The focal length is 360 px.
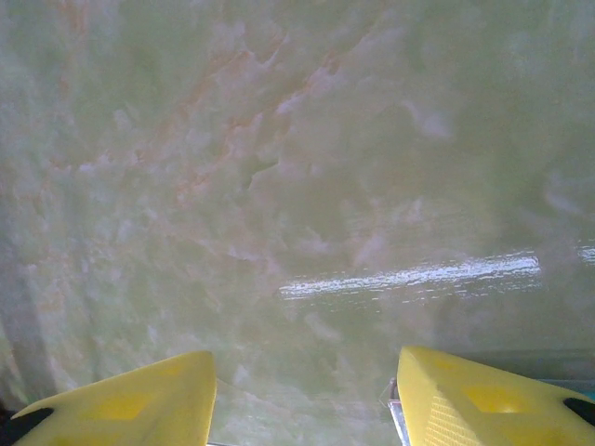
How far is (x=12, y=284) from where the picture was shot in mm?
378

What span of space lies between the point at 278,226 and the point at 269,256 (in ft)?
0.074

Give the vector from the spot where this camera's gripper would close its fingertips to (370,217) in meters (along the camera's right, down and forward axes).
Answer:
(0.036, -0.039, 0.100)

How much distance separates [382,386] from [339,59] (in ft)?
0.624

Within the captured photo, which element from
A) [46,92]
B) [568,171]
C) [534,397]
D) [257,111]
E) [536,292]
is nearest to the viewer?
[534,397]

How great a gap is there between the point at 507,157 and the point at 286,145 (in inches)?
4.23

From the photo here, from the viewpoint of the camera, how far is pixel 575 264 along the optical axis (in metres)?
0.160

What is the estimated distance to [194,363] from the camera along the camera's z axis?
0.084 metres

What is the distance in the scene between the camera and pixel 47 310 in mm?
365

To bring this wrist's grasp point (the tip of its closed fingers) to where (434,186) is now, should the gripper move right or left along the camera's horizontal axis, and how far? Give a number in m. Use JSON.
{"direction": "right", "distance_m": 0.063}

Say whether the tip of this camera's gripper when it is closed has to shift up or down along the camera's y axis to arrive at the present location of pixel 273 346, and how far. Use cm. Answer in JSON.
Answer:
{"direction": "down", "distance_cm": 4.9}

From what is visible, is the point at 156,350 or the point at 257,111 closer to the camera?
the point at 257,111

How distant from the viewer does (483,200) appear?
0.548 feet

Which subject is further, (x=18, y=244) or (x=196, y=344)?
(x=18, y=244)

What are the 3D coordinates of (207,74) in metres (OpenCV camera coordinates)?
(-0.052, -0.085, 0.205)

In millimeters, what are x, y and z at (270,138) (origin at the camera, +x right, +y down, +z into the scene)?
(-17, -47, 202)

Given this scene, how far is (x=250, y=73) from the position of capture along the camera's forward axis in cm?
19.4

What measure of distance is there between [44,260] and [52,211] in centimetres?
6.2

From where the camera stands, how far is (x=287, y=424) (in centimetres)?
27.1

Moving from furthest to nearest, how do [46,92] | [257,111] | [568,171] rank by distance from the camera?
[46,92] → [257,111] → [568,171]

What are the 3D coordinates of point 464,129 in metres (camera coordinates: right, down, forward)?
(0.073, -0.042, 0.161)

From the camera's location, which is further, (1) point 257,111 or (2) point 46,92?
(2) point 46,92

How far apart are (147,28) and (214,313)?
19.1 cm

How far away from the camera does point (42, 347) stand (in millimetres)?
396

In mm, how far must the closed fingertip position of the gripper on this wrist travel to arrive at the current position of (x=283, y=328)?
154

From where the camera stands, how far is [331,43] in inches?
6.78

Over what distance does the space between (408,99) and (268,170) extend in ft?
0.278
